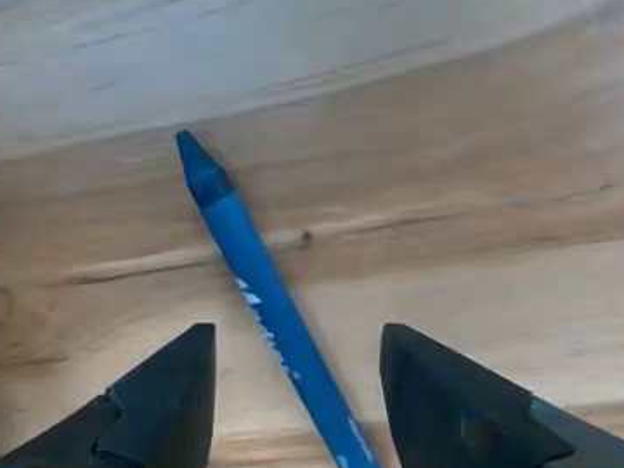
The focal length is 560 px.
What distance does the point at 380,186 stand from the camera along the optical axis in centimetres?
10.5

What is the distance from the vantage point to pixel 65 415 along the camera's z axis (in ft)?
0.43

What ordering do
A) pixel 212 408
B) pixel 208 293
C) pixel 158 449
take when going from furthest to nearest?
1. pixel 208 293
2. pixel 212 408
3. pixel 158 449

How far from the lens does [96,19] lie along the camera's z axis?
4.03 inches

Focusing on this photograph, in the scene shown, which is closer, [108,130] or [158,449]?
[158,449]

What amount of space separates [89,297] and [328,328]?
53 mm

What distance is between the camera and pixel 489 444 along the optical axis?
70mm

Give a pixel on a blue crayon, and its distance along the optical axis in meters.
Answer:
(279, 319), 0.110 meters

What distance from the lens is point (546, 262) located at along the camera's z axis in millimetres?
105

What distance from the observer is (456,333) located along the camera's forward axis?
11.2 centimetres

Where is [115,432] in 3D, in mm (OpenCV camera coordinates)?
(-22, 23, 61)

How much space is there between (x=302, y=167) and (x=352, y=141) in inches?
0.41

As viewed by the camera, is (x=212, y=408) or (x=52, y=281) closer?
(x=212, y=408)

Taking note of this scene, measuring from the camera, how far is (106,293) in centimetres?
12.0

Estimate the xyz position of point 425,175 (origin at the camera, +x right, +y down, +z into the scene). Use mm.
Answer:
(20, -10, 103)

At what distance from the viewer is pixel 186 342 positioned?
0.09 meters

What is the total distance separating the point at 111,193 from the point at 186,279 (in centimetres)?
2.4
